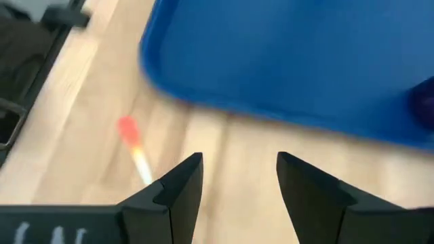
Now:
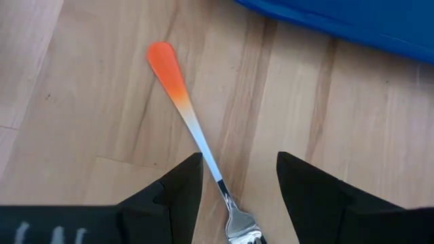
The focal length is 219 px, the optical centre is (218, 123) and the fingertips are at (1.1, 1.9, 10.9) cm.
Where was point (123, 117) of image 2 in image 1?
[101, 159]
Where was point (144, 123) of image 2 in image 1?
[113, 163]
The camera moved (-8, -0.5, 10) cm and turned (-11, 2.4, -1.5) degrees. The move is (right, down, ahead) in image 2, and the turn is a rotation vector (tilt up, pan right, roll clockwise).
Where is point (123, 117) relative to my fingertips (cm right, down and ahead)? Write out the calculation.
Same point in image 1: (101, 159)
Lens distortion: small
Corrected for the turn = (101, 159) rotated by (11, -2.4, 1.5) degrees = (90, 114)
Disparity in x = 90 - 123 = -33 px
Pixels from centre = 90 - 218 = -128 px
Depth = (focal length * move right - pixels from centre * move ahead) / disparity = (219 * (-8) - (-128) * 10) / (-33) = (-1752 - (-1280)) / (-33) = -472 / (-33) = 14.3 cm
Right of the camera = (x - centre x) * depth / focal length = (123 - 218) * 14.3 / 219 = -6.2 cm
Down from the camera = (y - centre y) * depth / focal length = (117 - 123) * 14.3 / 219 = -0.4 cm
Offset = (right, down, depth) - fingertips = (-6.2, -0.4, 14.3) - (1.1, 1.9, 10.9) = (-7.3, -2.3, 3.4) cm
Is that point where the fingertips would close? no
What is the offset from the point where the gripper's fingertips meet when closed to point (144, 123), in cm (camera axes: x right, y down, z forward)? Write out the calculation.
Same point in image 1: (113, 163)
Lens distortion: small
Corrected for the turn = (113, 163) rotated by (11, -2.4, 1.5) degrees = (103, 118)
Disparity in x = 103 - 144 = -41 px
Pixels from centre = 103 - 218 = -115 px
Depth = (focal length * move right - pixels from centre * move ahead) / disparity = (219 * (-8) - (-115) * 10) / (-41) = (-1752 - (-1150)) / (-41) = -602 / (-41) = 14.7 cm
Right of the camera = (x - centre x) * depth / focal length = (144 - 218) * 14.7 / 219 = -5.0 cm
Down from the camera = (y - centre y) * depth / focal length = (123 - 123) * 14.7 / 219 = 0.0 cm
Offset = (right, down, depth) - fingertips = (-5.0, 0.0, 14.7) - (1.1, 1.9, 10.9) = (-6.1, -1.9, 3.8) cm
Is that point where the fingertips would close? no
